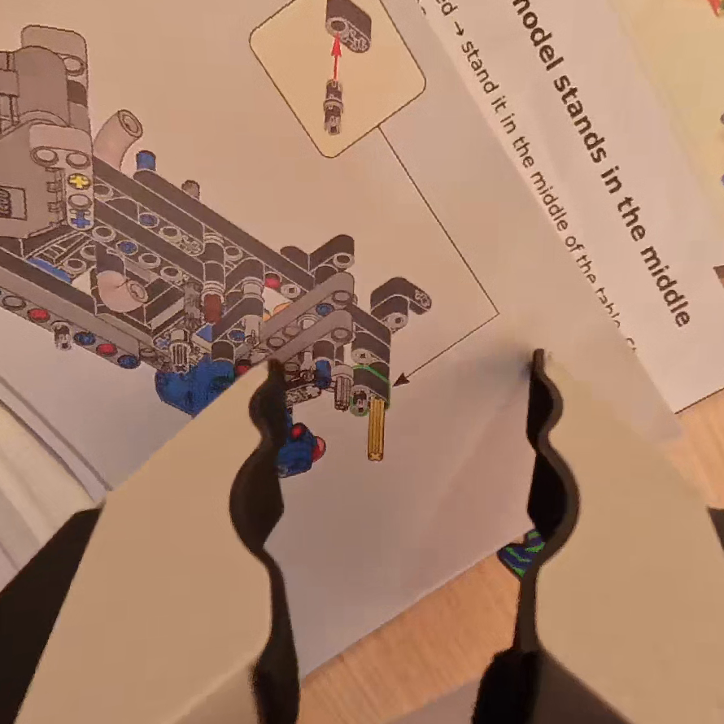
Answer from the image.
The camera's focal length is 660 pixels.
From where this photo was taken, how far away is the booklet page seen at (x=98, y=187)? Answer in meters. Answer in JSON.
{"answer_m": 0.142}
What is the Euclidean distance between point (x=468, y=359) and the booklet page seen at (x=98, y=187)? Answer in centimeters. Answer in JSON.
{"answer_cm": 8.4}
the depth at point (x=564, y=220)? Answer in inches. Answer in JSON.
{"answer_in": 5.5}
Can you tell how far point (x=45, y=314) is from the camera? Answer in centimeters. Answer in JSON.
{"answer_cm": 14.6}
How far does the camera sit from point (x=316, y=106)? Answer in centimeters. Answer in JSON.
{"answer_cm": 13.9}
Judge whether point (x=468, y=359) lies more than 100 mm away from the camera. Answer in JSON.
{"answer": true}
